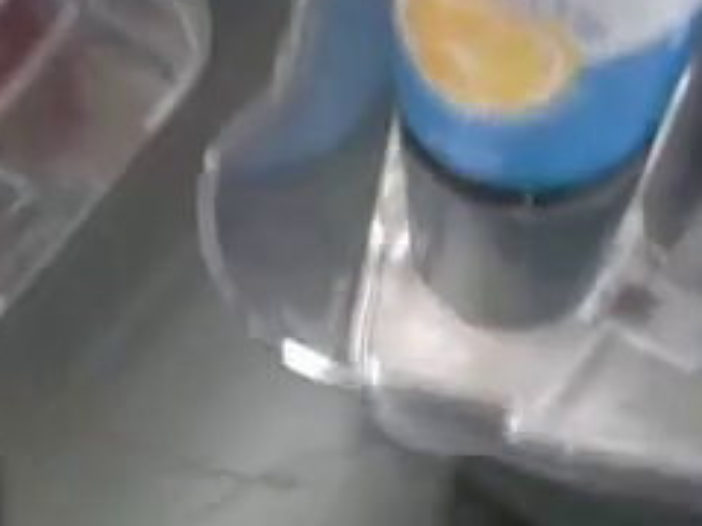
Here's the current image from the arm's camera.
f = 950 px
How far away does the surface at (353,409) sit from the point where this was shot? I need it in centimetres. Roughly is fine. Number only.
23
Say the depth of the surface at (321,439). I need it in centimetres. Roughly is fine. Number only.
23
Along the viewing direction, how far away is the surface at (98,213)? I need it in centimetres. Roughly is fine. Number only.
26
I want to know how far the surface at (677,333) is from the camera. I need it in centimetres. Roughly is fine. Number only.
23
How far is the surface at (509,119) from me, looking through this camera? I need it in centimetres. Roughly is fine. Number only.
21
i need the depth for the surface at (453,451)
I need it in centimetres. Roughly is fine. Number only.
22
